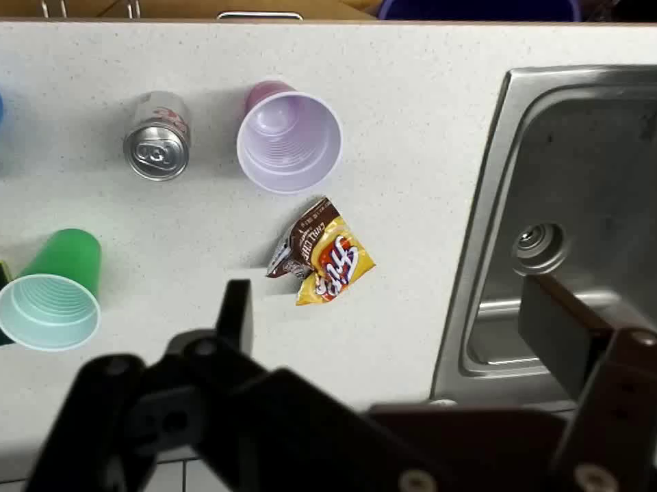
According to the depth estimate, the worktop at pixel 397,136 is 57.1 cm from the camera.
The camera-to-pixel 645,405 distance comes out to 9.1 cm.
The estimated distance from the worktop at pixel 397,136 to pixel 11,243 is 45.2 cm.
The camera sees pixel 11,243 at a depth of 54.1 cm.
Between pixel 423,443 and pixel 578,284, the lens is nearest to pixel 423,443.
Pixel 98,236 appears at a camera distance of 56.1 cm.
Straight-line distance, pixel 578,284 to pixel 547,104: 36.3 cm.
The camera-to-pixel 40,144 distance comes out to 49.6 cm.
